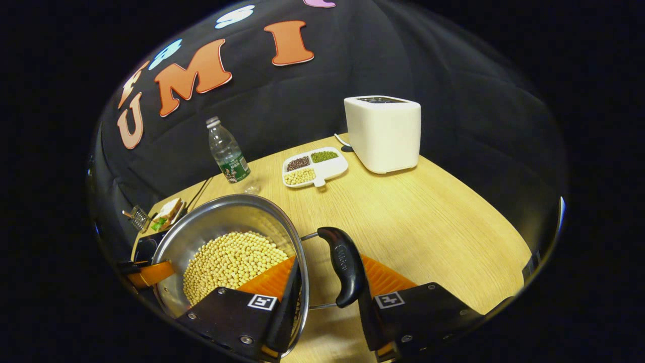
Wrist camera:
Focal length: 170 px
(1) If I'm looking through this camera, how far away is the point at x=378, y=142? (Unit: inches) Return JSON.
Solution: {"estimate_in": 11.1}
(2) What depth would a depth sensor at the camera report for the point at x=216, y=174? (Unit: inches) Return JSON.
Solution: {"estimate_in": 24.4}
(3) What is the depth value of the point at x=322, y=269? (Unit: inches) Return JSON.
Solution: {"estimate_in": 7.5}
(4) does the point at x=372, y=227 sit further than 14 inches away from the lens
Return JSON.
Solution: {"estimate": false}
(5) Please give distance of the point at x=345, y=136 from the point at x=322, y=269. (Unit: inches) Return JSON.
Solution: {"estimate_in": 20.1}
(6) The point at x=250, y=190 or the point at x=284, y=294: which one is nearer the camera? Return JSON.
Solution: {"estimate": "point at x=284, y=294"}
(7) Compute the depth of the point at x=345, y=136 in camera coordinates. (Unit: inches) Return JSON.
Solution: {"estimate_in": 22.4}
